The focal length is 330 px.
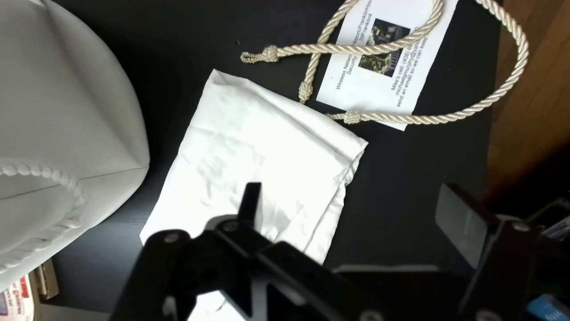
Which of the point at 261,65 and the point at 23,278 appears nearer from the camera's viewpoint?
the point at 261,65

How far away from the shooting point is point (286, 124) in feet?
1.472

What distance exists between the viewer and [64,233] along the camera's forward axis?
0.353m

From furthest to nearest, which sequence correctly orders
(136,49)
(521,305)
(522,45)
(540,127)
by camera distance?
(540,127) > (136,49) > (522,45) > (521,305)

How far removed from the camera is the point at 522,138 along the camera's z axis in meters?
0.933

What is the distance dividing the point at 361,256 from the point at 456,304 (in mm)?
418

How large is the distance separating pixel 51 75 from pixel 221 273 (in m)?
0.359

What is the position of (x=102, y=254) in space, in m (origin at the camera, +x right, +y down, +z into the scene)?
(-0.320, 0.159, 0.564)

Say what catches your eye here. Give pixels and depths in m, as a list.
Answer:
- white fabric cloth (267, 147): 0.460 m

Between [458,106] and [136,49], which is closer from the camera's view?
[458,106]

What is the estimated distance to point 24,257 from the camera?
303mm

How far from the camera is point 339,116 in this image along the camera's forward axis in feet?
1.473

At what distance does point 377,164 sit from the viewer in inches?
18.07

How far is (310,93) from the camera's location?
17.74 inches

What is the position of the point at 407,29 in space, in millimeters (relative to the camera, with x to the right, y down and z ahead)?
(158, -175, 431)

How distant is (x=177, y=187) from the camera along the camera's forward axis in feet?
1.579

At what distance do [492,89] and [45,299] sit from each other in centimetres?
79.3

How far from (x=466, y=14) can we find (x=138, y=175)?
0.496m
